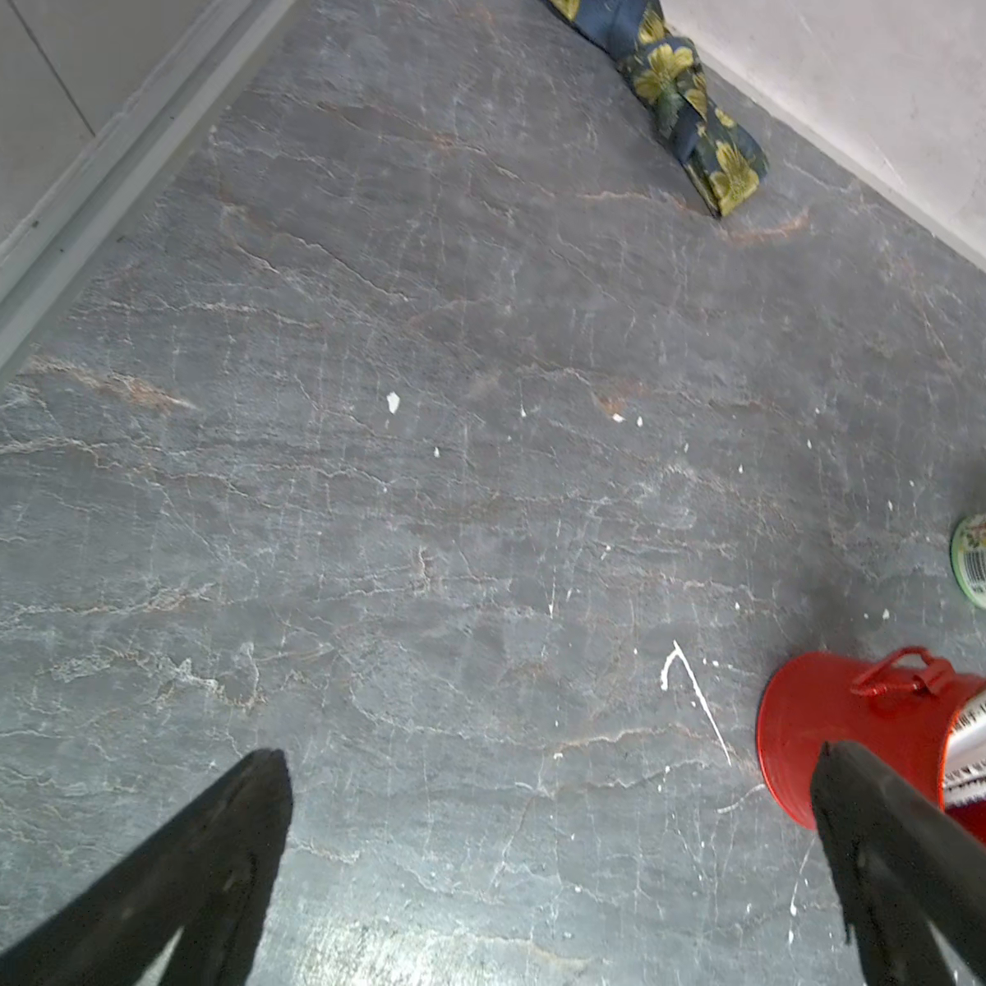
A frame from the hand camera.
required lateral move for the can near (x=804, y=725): right
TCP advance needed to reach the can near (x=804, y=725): 14 cm
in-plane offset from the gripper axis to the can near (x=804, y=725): 13 cm to the right and 15 cm down
